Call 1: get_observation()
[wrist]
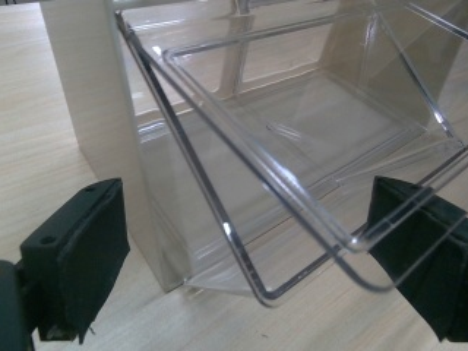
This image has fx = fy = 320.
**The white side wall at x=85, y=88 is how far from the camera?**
approximately 0.139 m

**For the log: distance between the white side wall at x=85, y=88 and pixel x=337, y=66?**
approximately 0.260 m

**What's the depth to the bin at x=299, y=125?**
approximately 0.269 m

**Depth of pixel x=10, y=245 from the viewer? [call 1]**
approximately 0.162 m

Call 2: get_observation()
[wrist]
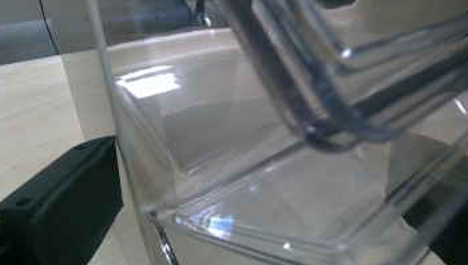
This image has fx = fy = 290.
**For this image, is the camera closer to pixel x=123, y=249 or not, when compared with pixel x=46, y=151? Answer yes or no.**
yes

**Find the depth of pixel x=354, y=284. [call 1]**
approximately 0.181 m

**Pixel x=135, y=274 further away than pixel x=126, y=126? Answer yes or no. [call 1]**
yes

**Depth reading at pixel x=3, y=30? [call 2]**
approximately 1.282 m

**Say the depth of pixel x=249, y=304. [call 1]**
approximately 0.164 m

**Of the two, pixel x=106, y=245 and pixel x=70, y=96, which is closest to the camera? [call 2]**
pixel x=106, y=245

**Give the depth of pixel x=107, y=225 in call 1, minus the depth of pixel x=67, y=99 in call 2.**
-0.239 m

